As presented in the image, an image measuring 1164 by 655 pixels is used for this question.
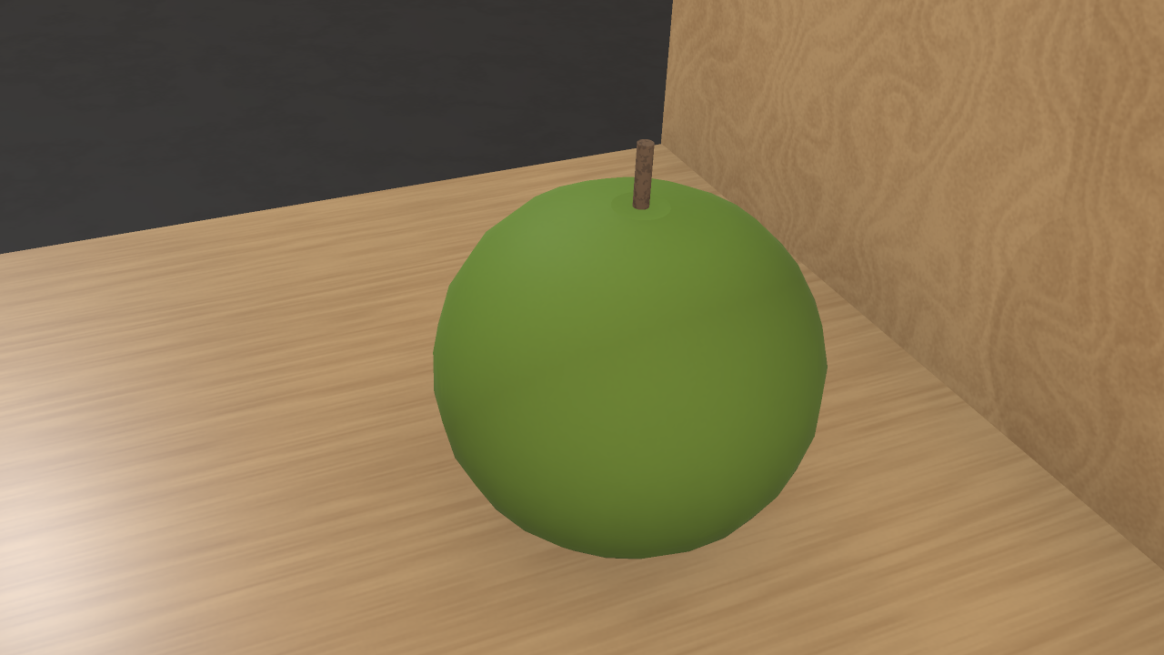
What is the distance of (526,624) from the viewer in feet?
0.643

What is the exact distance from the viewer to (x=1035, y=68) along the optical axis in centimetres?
21.6

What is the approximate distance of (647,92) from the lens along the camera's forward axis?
1102 millimetres

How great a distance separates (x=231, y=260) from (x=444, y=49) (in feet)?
3.001

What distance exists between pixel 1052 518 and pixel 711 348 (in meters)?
0.084

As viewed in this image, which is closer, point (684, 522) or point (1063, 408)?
point (684, 522)

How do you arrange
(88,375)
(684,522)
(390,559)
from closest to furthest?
(684,522), (390,559), (88,375)

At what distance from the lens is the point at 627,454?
0.579ft

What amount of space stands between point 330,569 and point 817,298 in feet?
0.415

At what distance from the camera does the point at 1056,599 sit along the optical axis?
0.205 m

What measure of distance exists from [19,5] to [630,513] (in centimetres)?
120.6

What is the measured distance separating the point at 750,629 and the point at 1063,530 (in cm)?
6.2

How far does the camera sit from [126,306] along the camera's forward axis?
26.5 cm

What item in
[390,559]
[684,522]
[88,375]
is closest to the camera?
[684,522]

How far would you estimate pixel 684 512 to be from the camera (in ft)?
0.601

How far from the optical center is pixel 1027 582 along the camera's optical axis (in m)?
0.208

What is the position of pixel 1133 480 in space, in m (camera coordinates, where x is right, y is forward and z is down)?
(0.092, 0.214, 0.026)

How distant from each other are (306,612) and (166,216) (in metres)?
0.739

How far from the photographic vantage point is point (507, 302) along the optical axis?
18.2 centimetres

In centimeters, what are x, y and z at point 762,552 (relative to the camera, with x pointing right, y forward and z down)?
(3.0, 21.2, 3.7)

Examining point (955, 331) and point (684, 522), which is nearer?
point (684, 522)

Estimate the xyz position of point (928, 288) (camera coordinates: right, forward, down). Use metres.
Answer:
(0.068, 0.253, -0.008)
